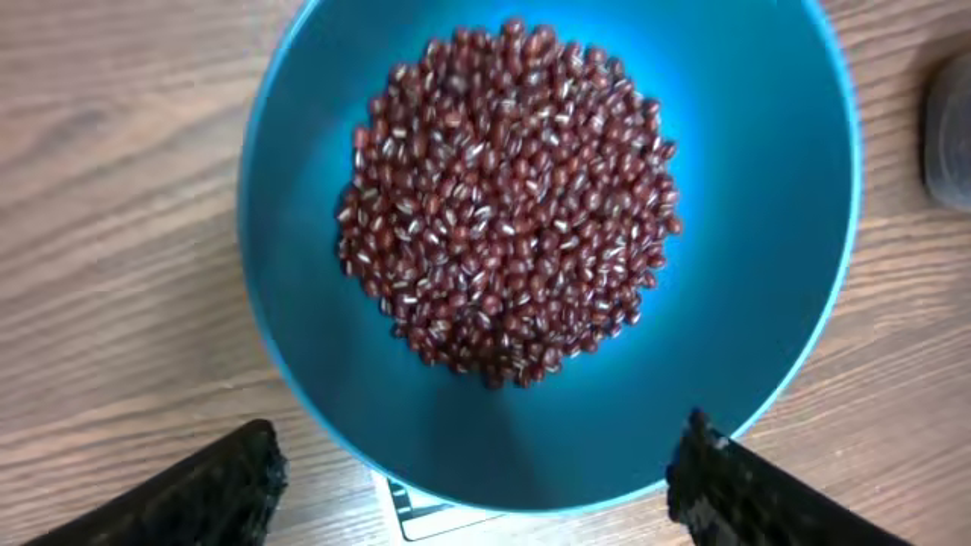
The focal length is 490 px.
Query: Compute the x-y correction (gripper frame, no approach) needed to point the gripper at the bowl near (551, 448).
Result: 1.0 inches right and 2.7 inches down.
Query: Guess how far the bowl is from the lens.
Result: About 7.3 inches.
